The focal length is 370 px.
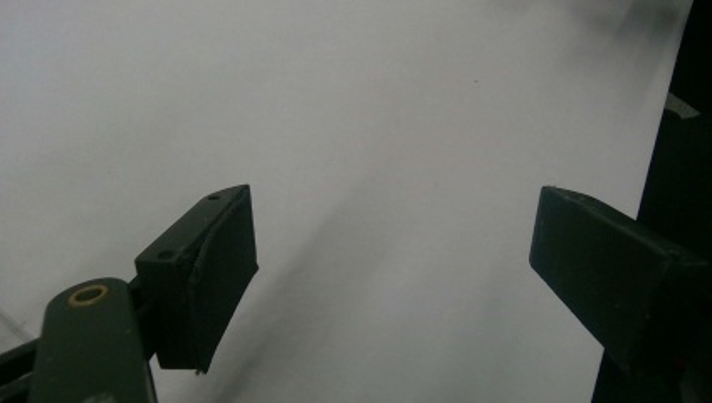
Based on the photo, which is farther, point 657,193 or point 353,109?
point 657,193

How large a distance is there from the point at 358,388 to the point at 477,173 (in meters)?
0.12

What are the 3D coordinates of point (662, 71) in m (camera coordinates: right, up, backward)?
(0.225, 0.096, -0.265)

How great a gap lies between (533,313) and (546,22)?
21.2cm

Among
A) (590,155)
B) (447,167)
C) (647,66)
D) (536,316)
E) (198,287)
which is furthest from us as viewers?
(647,66)

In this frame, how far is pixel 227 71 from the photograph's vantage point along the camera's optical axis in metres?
0.18

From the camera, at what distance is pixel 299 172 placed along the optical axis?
165 millimetres

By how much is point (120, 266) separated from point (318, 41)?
0.483 ft

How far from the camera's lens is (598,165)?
20.9 cm

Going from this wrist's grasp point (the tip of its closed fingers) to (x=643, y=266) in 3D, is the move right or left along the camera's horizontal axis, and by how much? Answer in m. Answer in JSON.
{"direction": "right", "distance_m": 0.046}

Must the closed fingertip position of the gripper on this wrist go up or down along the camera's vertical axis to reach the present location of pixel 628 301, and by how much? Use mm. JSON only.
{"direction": "down", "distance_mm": 18}

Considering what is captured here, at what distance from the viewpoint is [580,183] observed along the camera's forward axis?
0.657 feet

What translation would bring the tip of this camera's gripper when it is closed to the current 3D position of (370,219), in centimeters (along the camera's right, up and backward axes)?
(-0.4, -0.6, -5.1)

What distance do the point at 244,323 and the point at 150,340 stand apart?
7.0cm

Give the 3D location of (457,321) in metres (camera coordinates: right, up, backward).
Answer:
(0.042, -0.050, -0.151)

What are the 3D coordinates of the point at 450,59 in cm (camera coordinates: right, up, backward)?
(5.7, 8.6, -21.9)

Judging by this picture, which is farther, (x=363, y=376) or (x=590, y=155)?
(x=590, y=155)

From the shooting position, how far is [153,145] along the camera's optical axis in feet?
0.51

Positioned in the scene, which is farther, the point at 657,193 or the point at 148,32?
the point at 657,193

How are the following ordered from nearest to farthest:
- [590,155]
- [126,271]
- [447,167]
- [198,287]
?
[198,287] → [126,271] → [447,167] → [590,155]

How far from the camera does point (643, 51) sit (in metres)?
0.27

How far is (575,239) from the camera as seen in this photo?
0.287 ft

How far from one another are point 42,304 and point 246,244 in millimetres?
87

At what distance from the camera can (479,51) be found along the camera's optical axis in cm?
22.9

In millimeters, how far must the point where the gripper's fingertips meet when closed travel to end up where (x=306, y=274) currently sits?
53

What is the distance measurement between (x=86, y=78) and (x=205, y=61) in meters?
0.05

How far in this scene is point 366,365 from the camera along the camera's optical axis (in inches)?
5.38
